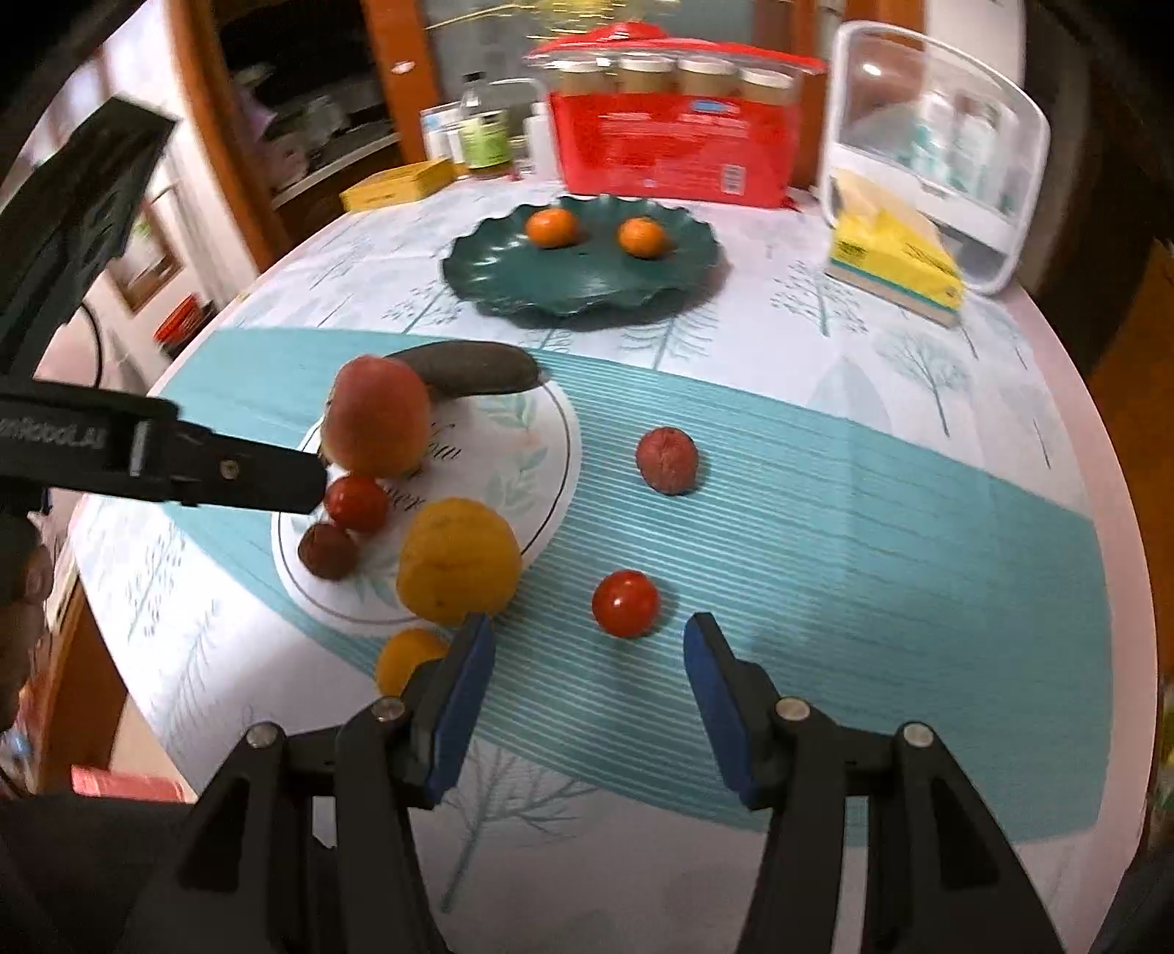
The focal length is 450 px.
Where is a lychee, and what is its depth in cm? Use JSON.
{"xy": [666, 459], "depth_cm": 20.8}
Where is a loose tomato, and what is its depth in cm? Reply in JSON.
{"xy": [624, 602], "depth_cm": 17.4}
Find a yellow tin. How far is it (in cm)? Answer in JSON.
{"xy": [396, 183], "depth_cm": 54.3}
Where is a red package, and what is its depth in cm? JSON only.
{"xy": [672, 158], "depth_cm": 40.2}
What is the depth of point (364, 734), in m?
0.068
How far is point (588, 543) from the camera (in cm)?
21.6
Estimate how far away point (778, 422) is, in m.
0.247
